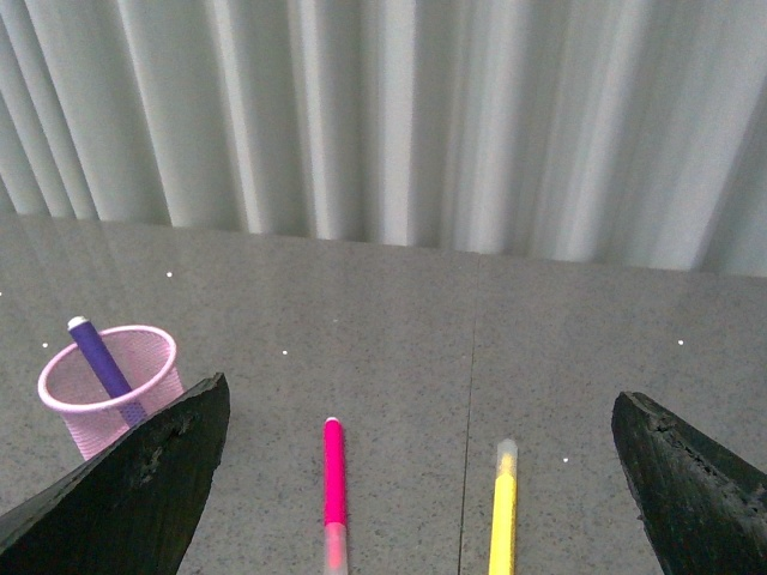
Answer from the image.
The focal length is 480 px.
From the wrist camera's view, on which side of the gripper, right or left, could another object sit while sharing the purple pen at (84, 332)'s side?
left
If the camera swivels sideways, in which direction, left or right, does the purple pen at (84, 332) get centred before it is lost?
left
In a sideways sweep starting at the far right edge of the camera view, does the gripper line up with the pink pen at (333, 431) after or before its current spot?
after
